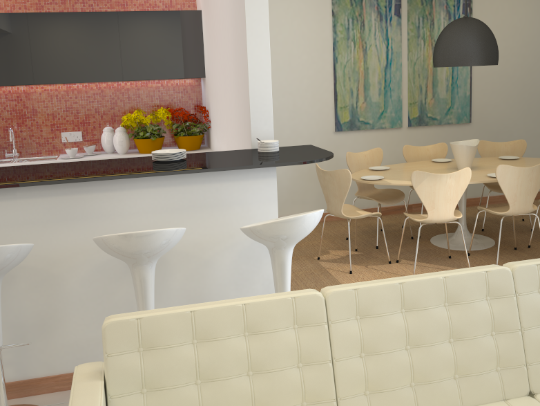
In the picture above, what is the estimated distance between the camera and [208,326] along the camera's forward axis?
215cm

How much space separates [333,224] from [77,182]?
4103 mm

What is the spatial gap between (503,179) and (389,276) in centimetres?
124

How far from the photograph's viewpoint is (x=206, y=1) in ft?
18.4

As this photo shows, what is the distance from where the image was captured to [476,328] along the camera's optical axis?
2.36m

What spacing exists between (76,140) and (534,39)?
17.8ft

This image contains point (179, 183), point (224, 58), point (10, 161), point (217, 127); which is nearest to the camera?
point (179, 183)

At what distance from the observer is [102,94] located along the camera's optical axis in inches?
245

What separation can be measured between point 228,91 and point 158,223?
174 cm

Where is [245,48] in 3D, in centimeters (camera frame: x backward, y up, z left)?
(-406, 104, 16)

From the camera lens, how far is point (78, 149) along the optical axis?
20.6ft

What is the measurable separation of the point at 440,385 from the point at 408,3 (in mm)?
5427

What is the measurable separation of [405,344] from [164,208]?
1.68m

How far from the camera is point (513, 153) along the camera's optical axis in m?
6.56

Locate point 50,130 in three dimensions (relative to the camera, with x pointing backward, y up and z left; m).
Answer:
(-6.19, 0.73, 2.21)

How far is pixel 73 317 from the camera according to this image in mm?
3470

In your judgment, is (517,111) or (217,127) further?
(517,111)

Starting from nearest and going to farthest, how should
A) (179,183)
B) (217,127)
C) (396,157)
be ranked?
(179,183) → (217,127) → (396,157)

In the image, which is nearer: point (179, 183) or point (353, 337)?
point (353, 337)

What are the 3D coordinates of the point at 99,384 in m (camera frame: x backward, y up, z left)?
(-2.03, -0.59, 0.55)

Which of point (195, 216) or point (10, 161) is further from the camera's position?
point (10, 161)

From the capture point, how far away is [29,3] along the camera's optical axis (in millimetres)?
5906

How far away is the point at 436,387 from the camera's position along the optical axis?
231 centimetres
